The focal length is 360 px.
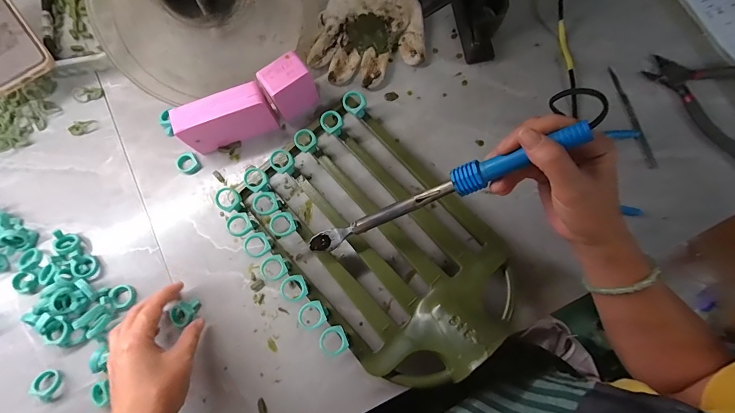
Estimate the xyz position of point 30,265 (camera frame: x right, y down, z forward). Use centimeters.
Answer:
(-40.7, 7.2, 44.0)

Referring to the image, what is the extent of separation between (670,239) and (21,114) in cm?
83.9

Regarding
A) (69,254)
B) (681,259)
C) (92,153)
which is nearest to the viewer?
(69,254)

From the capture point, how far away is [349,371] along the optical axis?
1.348 ft

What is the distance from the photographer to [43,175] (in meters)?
0.483

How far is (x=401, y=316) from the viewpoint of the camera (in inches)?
16.41

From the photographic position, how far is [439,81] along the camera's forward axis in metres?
0.490

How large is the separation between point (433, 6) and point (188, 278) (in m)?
0.454

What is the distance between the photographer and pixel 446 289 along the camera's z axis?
0.384 meters

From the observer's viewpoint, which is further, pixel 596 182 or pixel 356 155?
pixel 356 155

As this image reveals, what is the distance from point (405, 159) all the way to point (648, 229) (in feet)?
0.980

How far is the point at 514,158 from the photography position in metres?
0.295

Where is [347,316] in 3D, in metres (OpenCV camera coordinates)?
(-0.023, 0.127, 0.423)

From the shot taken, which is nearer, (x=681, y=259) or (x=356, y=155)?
(x=356, y=155)

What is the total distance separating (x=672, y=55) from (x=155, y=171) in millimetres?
695

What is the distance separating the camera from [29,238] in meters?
0.454

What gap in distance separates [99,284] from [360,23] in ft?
1.562

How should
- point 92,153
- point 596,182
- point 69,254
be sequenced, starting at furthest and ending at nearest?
point 92,153 → point 69,254 → point 596,182

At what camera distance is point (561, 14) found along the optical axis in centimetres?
49.7

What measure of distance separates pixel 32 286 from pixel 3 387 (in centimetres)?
11.4

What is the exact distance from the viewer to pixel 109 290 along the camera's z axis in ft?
1.420

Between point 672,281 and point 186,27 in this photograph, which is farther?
point 672,281

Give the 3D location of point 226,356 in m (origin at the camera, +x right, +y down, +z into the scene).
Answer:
(-0.163, 0.172, 0.419)
